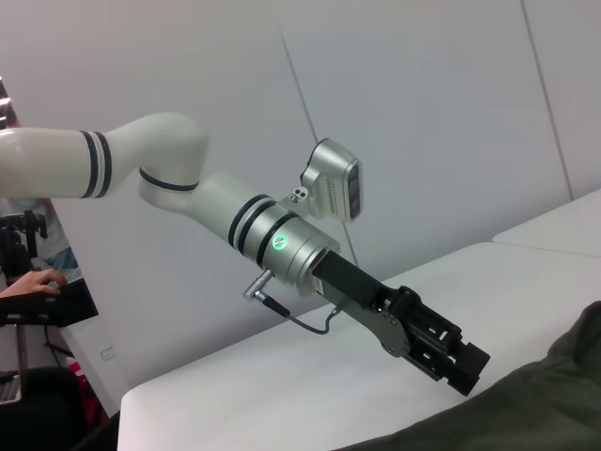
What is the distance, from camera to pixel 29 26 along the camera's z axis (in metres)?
0.787

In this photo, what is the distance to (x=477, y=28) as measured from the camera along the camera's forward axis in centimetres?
93.5

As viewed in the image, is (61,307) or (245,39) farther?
(61,307)

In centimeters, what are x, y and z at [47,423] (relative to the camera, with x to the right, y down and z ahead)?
(-70.2, 53.2, 156.1)

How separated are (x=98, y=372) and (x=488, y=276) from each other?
57.61 inches

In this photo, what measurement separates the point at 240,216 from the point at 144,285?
1.246 ft

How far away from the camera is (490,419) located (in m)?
0.401

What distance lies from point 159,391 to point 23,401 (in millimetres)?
1045

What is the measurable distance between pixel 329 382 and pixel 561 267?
320 mm

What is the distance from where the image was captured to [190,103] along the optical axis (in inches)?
33.69

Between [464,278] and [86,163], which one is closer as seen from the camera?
[86,163]

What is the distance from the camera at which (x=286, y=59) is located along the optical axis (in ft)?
2.898

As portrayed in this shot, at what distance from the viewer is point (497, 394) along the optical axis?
0.429m

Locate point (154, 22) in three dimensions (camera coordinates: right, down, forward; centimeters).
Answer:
(-21.9, -29.7, 83.0)

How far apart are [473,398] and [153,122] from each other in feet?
1.189

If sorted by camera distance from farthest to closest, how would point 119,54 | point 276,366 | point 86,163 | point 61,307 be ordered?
point 61,307 → point 119,54 → point 276,366 → point 86,163

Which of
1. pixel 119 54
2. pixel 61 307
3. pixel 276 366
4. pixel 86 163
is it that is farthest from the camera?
pixel 61 307

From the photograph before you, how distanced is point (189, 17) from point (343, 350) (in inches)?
20.90

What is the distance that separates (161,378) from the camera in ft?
2.601

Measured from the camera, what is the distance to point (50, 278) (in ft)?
5.864

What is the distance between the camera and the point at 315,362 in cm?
65.8

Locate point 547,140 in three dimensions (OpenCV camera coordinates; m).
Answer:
(0.411, -0.149, 0.980)

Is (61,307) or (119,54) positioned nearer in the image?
(119,54)
